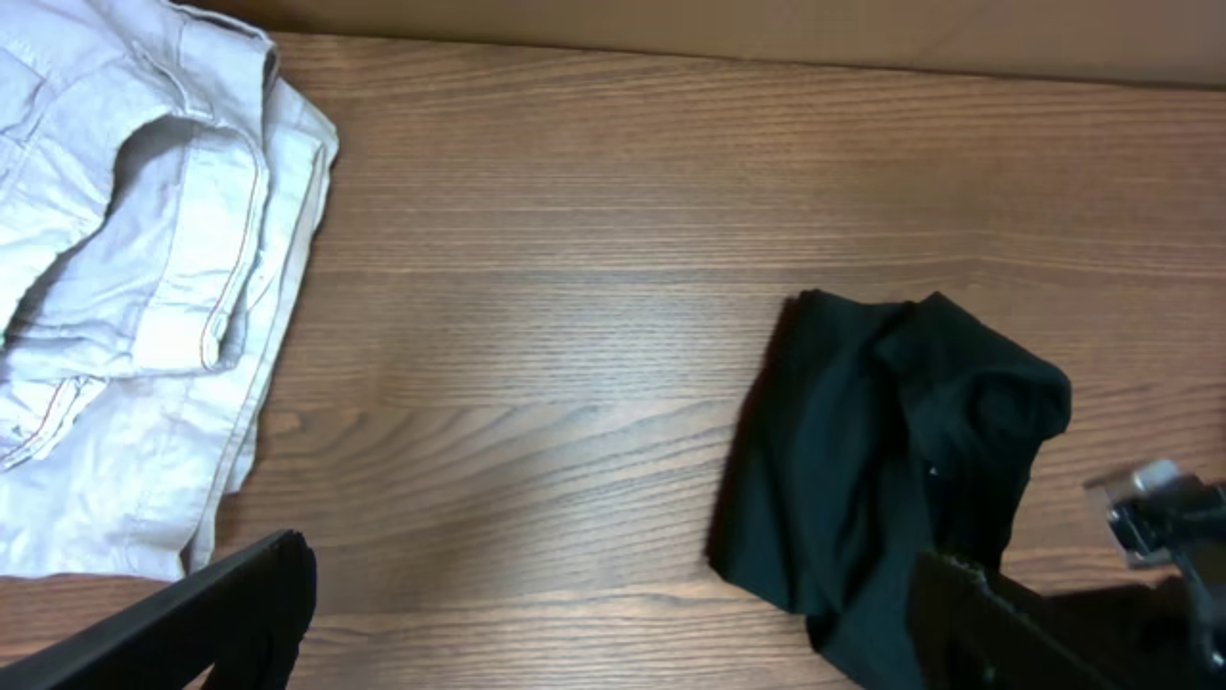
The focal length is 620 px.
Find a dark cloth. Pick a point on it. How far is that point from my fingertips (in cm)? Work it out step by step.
Where the fingertips would meet: at (609, 566), depth: about 9.5 cm
Dark cloth: at (905, 411), depth: about 41.1 cm
Forward = object depth - fingertip depth = 41.1 - 9.5 = 31.6 cm
Right of the fingertips: about 19.3 cm
Down from the fingertips: about 0.9 cm
Straight-line distance = sqrt(forward^2 + right^2 + down^2) = sqrt(31.6^2 + 19.3^2 + 0.9^2) = 37.0 cm
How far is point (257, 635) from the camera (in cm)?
8.2
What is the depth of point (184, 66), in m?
0.307
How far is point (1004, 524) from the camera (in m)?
0.418
